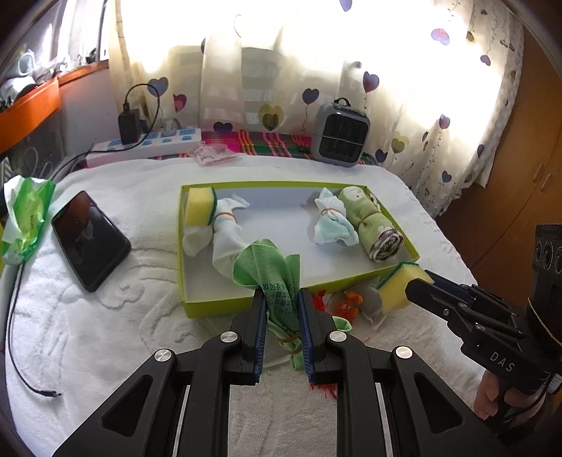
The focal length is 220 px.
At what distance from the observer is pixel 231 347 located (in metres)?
0.074

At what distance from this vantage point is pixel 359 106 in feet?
1.622

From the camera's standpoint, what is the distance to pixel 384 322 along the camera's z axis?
20.9 cm

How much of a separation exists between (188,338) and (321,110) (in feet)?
1.421

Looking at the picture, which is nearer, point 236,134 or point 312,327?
point 312,327

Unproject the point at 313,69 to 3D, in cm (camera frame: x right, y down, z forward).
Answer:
(7.5, -38.1, 37.4)

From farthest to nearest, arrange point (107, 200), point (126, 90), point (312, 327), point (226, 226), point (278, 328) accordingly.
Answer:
1. point (126, 90)
2. point (107, 200)
3. point (226, 226)
4. point (278, 328)
5. point (312, 327)

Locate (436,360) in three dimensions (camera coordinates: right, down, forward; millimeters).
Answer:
(190, 148, 182)

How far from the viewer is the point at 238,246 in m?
0.190

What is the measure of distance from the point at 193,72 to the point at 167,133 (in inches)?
5.83

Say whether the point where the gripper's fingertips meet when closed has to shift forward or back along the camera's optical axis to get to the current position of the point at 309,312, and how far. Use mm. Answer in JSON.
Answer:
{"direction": "back", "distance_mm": 36}

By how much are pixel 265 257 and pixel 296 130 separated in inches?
19.49

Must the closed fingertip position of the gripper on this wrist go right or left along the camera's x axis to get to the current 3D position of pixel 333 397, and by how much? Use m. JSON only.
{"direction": "right", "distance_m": 0.047}

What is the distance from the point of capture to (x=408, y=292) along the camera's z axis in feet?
0.463

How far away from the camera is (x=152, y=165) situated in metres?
0.309

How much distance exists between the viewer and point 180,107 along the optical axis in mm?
388

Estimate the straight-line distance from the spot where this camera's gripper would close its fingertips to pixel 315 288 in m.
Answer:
0.064

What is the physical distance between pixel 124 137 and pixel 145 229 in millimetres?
254

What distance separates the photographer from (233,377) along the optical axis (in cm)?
6.5

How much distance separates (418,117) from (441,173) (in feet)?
1.041

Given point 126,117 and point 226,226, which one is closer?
point 226,226

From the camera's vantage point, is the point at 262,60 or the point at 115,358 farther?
the point at 262,60

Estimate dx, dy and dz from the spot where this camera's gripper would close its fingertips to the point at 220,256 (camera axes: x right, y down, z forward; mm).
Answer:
(-52, -20, 53)

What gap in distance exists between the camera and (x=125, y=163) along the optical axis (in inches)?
11.53

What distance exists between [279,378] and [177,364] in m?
0.122

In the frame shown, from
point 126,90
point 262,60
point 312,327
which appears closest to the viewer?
point 312,327

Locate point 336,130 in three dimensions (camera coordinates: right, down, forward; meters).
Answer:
(0.114, -0.218, 0.389)
